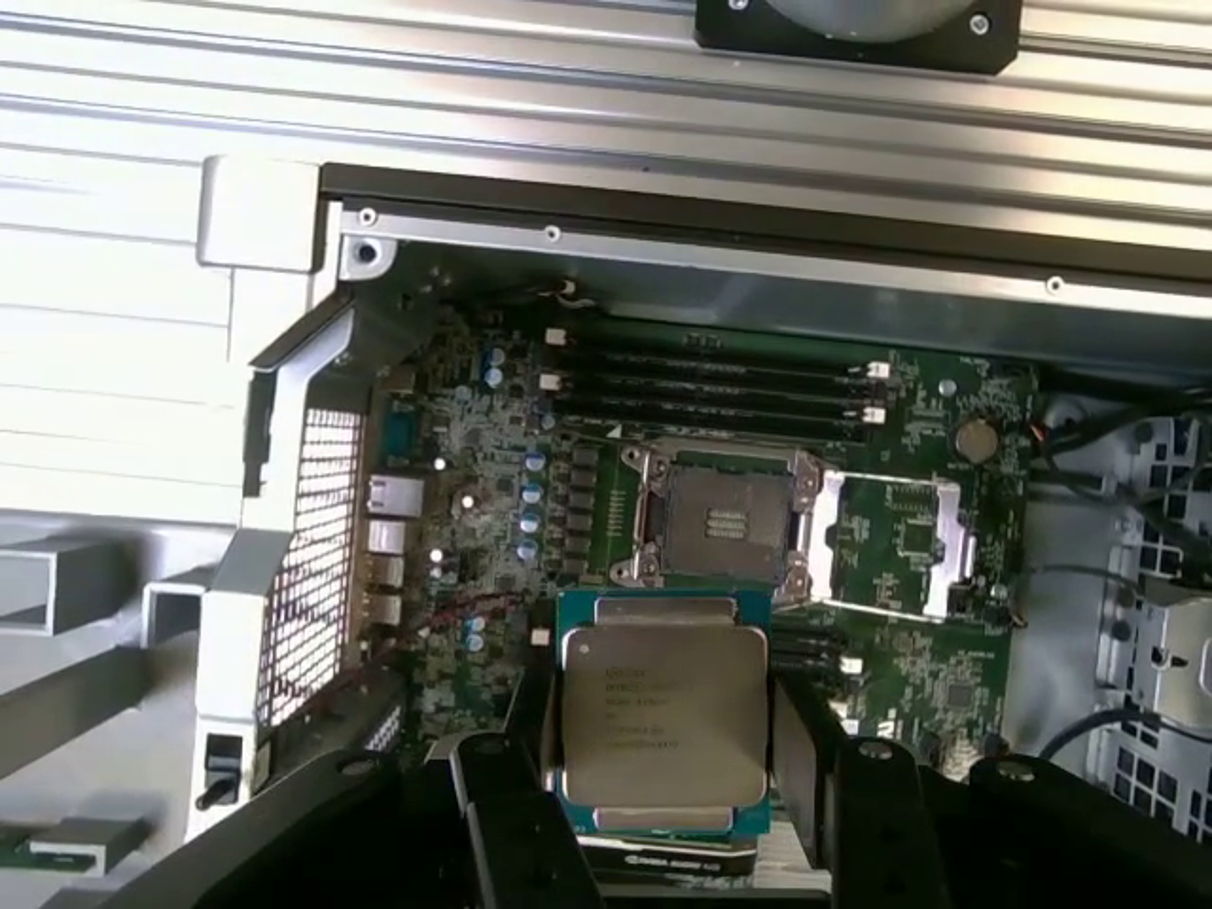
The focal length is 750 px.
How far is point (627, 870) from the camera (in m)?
0.29
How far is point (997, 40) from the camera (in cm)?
36.4
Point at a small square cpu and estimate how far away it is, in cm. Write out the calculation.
Location: (663, 701)
Edges: (663, 591), (663, 830)
Size in the image = 830 - 591 = 239 px
Actual size: about 5.0 cm
Depth = focal length * actual size / size in the image = 750 * 5.0 / 239 = 15.7 cm
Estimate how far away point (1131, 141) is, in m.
0.37
